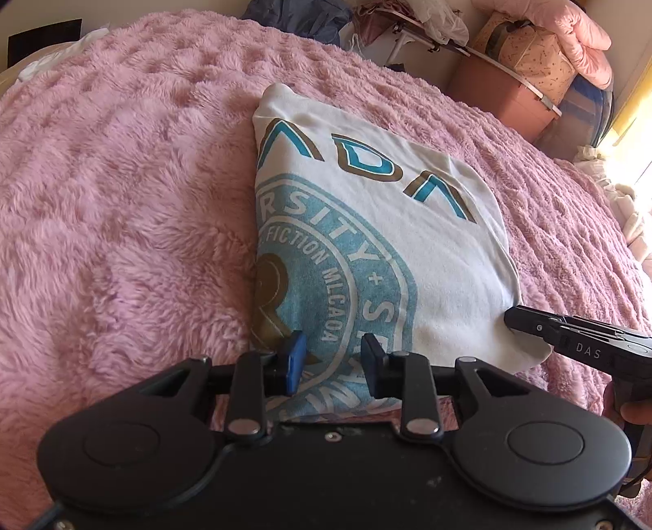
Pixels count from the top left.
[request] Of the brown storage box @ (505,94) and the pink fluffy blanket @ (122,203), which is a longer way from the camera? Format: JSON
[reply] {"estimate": "brown storage box"}
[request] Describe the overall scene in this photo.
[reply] A folded white garment with blue and brown printing lies on a pink bed cover. A black gripper reaches in from the bottom, and a hand holds another black device at the right. Bags, a bin and other household items are piled up in the background near a bright window.
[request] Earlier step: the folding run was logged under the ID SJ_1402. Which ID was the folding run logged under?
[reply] The folding run was logged under the ID SJ_1402.
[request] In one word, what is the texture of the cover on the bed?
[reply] Fluffy
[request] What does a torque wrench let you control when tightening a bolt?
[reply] The amount of torque applied
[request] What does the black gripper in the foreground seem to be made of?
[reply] Mostly black plastic
